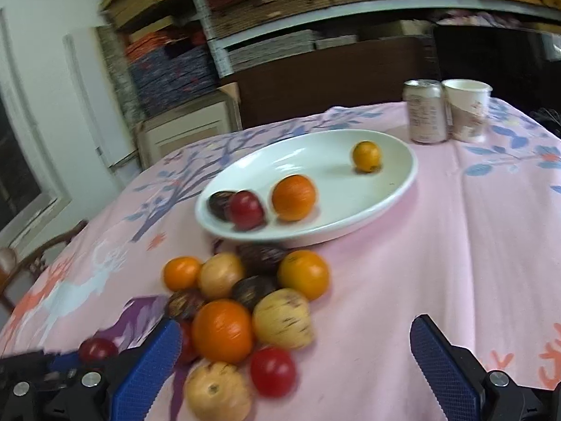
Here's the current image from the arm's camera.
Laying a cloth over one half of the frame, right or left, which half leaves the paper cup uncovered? left
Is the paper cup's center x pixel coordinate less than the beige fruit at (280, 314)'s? no
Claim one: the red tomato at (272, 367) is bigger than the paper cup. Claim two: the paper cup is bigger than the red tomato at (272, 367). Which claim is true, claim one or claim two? claim two
